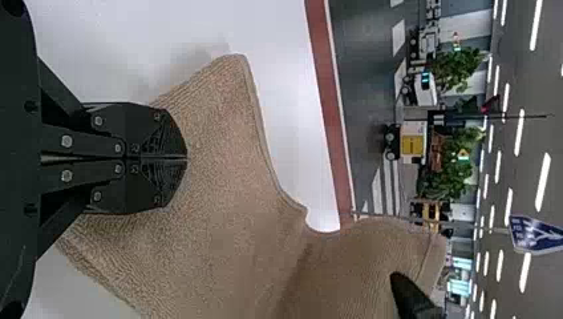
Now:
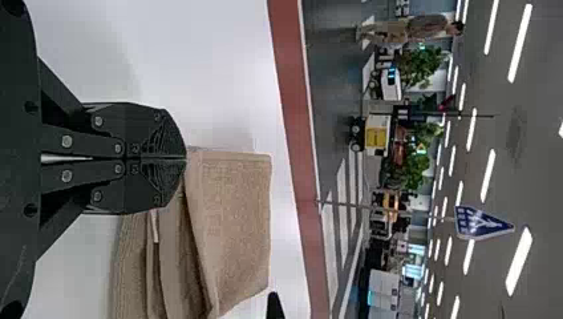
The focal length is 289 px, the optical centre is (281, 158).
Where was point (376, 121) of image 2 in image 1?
[411, 128]
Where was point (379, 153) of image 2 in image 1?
[416, 161]
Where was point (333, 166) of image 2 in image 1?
[368, 176]
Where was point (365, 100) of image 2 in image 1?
[398, 107]
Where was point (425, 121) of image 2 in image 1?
[464, 126]
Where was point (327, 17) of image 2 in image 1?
[355, 26]
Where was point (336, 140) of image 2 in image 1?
[370, 149]
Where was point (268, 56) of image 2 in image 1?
[305, 52]
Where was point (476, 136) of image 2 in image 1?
[525, 139]
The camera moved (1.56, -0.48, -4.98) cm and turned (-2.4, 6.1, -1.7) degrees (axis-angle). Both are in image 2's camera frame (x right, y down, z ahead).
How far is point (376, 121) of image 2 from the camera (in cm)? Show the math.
Same point in image 1: (411, 128)
Lens distortion: small
Without the rotation = (411, 128) rotated by (2.4, -6.1, 1.7) degrees = (377, 120)
Parallax in x = 377 - 376 = 1 px, too small to triangulate
Depth ~ 531.0 cm
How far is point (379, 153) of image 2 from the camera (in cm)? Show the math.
Same point in image 1: (416, 161)
Lens distortion: small
Without the rotation = (416, 161) rotated by (2.4, -6.1, 1.7) degrees = (380, 152)
Parallax in x = 380 - 379 = 1 px, too small to triangulate
Depth ~ 539.1 cm
